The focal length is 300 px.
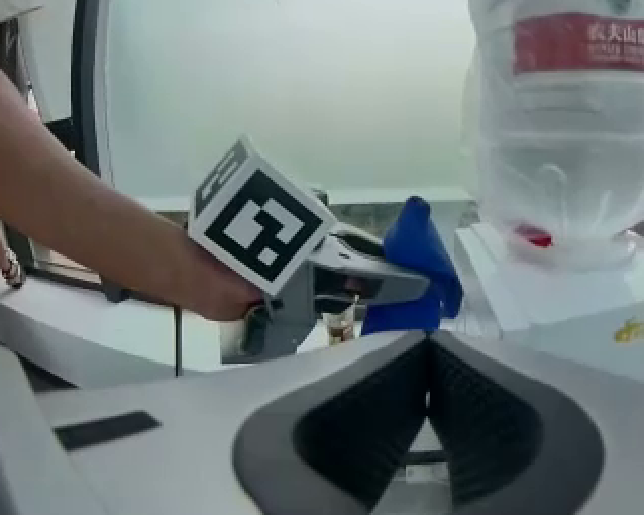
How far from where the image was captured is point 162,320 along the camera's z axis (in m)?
1.230

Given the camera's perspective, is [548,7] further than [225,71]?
No

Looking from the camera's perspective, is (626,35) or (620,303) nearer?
(626,35)

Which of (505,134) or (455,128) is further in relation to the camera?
(455,128)

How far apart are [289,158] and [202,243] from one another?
85.1 centimetres

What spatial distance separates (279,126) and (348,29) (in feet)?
1.219

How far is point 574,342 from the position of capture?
226 mm

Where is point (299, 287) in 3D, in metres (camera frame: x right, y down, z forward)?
(-0.015, 0.020, 0.216)

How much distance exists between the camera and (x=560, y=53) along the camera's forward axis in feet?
0.562

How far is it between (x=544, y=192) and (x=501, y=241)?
157 millimetres

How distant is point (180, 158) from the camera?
1.108m

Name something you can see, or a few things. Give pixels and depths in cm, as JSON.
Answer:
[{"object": "cloth", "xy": [410, 261], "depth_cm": 26.6}, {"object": "dispenser", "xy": [600, 291], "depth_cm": 23.0}]

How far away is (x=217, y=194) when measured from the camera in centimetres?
18.7

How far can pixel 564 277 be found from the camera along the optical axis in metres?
0.270

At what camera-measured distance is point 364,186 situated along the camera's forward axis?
0.958m

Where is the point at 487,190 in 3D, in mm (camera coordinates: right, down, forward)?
(184, -71, 303)

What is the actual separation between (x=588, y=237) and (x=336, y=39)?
876 mm

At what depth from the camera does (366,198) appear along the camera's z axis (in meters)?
0.975
